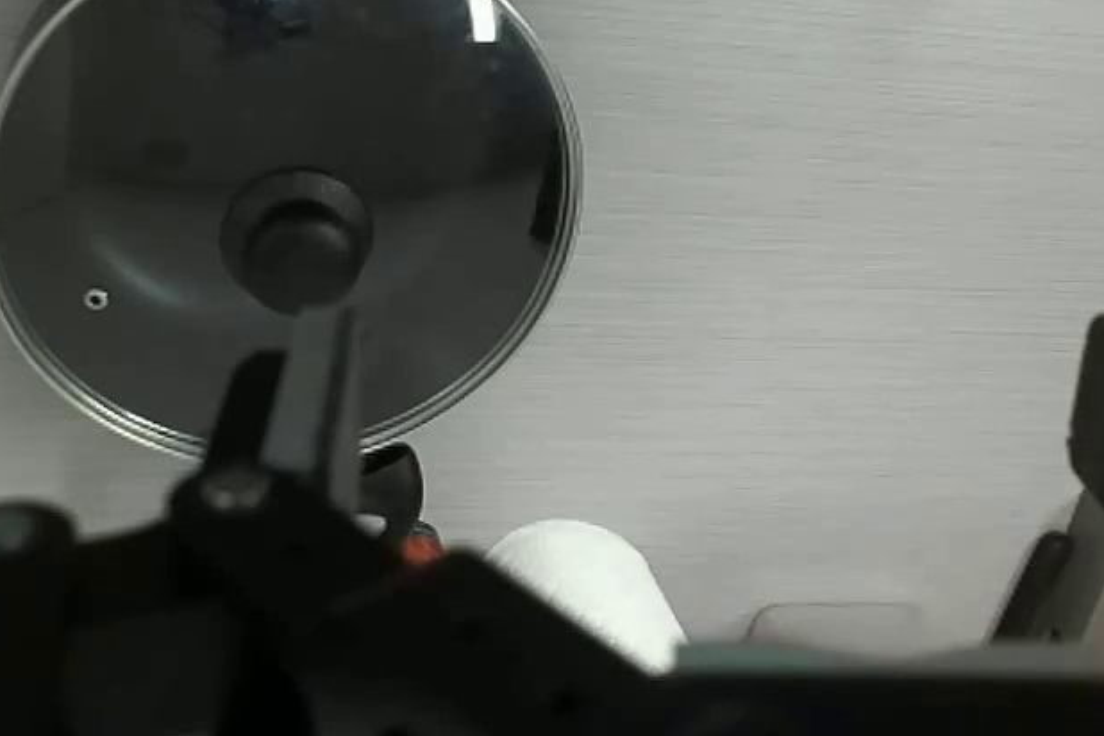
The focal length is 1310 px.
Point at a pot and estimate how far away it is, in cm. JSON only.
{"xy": [277, 150], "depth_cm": 54.0}
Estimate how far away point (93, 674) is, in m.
0.108
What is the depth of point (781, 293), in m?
0.748
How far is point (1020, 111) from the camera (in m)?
0.725
